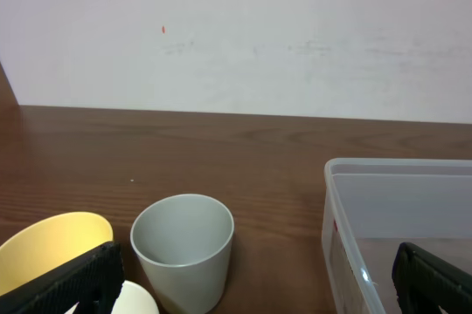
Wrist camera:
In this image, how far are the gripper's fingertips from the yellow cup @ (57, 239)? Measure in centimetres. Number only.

21.1

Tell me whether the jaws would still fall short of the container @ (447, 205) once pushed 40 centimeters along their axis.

no

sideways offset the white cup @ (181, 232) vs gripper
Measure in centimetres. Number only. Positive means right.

-7.0

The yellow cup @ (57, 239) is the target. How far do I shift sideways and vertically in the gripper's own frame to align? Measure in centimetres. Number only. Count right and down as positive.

[-16.1, 8.8]

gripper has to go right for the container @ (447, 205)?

yes

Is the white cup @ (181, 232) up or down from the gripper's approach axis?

down

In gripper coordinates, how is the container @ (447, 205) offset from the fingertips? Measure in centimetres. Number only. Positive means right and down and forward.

[21.6, 11.6, 19.1]

